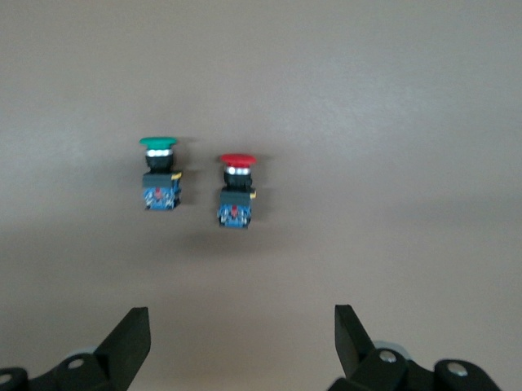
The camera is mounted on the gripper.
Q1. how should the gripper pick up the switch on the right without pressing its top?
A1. close the fingers gently around the sides of its body and keep clear of the red cap.

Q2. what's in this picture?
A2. two push button switches, one with a green cap and one with a red cap, lie on a plain greyish surface with black gripper fingers at the bottom edge.

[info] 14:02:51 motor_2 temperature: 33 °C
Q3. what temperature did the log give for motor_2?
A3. the log gave 33 °C for motor_2.

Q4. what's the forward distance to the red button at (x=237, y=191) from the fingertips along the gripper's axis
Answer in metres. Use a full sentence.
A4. Measured along the approach axis, the fingertips are short of the red button at (x=237, y=191) by 0.184 m.

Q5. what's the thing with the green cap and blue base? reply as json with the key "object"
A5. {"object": "push button switch"}

